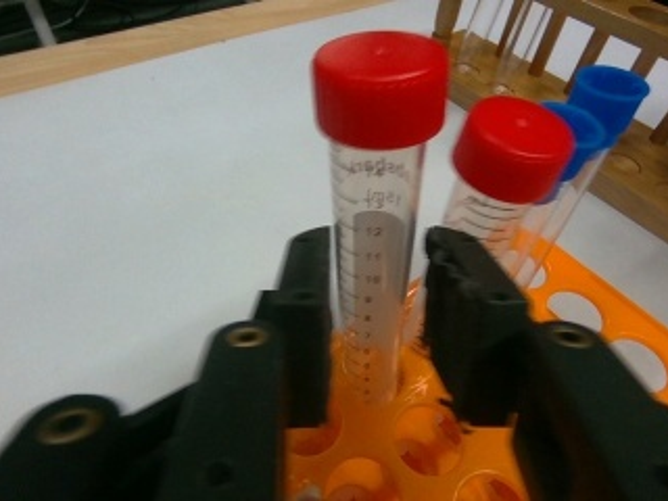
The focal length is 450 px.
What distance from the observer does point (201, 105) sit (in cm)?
29.0

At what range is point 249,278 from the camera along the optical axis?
0.206 meters

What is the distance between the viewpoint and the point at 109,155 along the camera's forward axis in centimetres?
25.4

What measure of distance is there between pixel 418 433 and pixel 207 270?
0.412 ft

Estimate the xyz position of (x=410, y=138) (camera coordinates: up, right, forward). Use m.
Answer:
(0.015, 0.010, 0.061)

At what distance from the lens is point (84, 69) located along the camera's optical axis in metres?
0.346

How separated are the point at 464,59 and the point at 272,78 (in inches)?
5.29

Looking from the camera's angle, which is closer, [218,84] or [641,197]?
[641,197]

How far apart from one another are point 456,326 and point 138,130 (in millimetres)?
252

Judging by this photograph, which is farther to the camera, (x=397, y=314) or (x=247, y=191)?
(x=247, y=191)

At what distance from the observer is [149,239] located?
217mm

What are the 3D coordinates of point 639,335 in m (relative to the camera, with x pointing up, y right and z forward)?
(-0.026, 0.096, 0.140)

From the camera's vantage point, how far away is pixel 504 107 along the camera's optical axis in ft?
0.287

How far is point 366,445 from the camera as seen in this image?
0.376 ft

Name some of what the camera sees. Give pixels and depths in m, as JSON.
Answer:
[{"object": "red cap", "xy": [380, 94], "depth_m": 0.056}, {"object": "orange rack", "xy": [627, 335], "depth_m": 0.140}]

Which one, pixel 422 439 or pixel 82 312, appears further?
pixel 82 312

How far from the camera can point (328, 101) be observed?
6.0 centimetres

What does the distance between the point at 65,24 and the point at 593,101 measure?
1.949 metres
